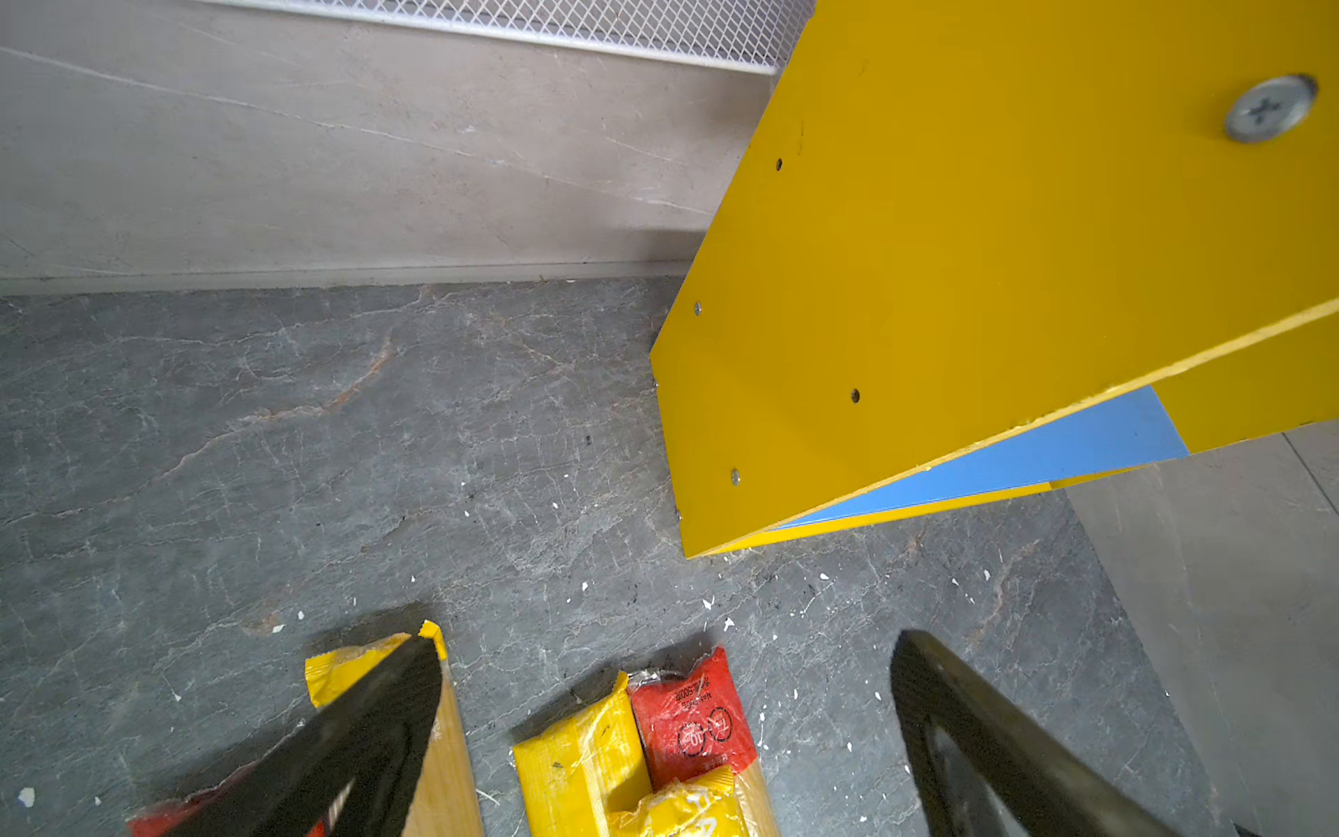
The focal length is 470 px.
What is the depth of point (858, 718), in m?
0.420
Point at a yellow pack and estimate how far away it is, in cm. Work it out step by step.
Position in the image: (583, 774)
Edge pixels: (519, 775), (641, 748)
Span in pixels = √((641 − 519)² + (775 − 748)²) = 125 px
Actual span ≈ 8.6 cm
Distance = focal length × actual span / span in pixels = 470 × 8.6 / 125 = 32.3 cm
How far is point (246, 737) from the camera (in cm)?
30.7
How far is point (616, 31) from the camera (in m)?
0.226
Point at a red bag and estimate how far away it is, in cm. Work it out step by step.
Position in the image: (690, 713)
Edge pixels: (640, 737), (741, 706)
Span in pixels = √((741 − 640)² + (737 − 706)²) = 106 px
Actual span ≈ 8.1 cm
Distance = focal length × actual span / span in pixels = 470 × 8.1 / 106 = 35.9 cm
